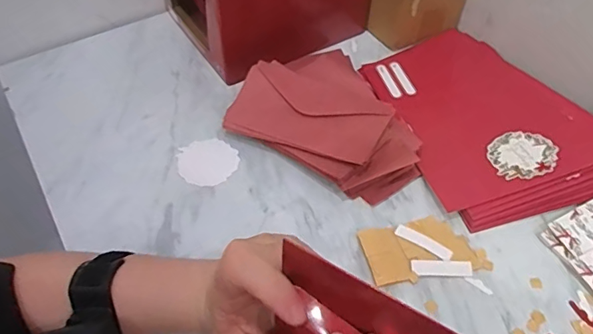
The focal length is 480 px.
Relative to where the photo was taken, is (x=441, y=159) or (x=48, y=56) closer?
(x=441, y=159)

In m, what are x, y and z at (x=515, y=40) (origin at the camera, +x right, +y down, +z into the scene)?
(0.291, -0.168, 0.642)

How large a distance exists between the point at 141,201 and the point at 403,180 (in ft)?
0.95

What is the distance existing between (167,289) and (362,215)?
23.3cm

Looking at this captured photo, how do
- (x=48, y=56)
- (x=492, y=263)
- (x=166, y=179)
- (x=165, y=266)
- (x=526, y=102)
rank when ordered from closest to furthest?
(x=165, y=266) → (x=492, y=263) → (x=166, y=179) → (x=526, y=102) → (x=48, y=56)

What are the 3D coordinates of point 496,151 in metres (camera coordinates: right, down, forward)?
(0.224, -0.018, 0.542)

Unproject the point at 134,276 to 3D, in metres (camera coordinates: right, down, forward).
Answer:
(-0.124, 0.084, 0.370)

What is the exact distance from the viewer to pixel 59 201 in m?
0.52

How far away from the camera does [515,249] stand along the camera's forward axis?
0.49m

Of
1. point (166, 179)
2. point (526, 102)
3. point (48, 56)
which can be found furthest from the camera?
point (48, 56)

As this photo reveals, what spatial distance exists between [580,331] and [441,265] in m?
0.13

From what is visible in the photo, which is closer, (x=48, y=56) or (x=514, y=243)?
(x=514, y=243)

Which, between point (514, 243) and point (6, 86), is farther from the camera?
point (6, 86)

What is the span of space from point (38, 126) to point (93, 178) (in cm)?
11.4

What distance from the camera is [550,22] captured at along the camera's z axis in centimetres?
58.9

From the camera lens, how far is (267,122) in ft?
1.83

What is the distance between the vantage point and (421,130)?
1.919 feet

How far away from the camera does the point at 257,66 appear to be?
59.5 cm

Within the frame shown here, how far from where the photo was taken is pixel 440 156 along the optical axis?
1.832ft

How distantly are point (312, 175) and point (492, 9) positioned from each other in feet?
1.16

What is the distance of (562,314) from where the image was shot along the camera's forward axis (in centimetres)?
44.9

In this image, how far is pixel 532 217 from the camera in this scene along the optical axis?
1.671 feet

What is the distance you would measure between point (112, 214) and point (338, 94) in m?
0.28
